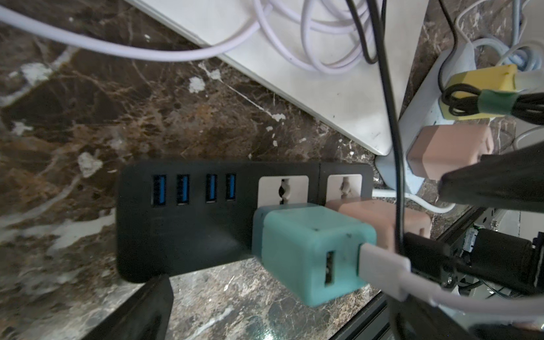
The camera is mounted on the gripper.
Checking: how far is the surface at column 37, row 65 from the surface at column 398, row 86? A rough figure will do. Tell me briefly.

0.24m

Estimate depth: the surface at column 102, row 172. A rough figure will do. Tell me briefly.

0.11m, roughly.

Between the surface at column 398, row 86 and the surface at column 38, row 266, which is at greater depth? Tell me briefly.

The surface at column 398, row 86, I'd say.

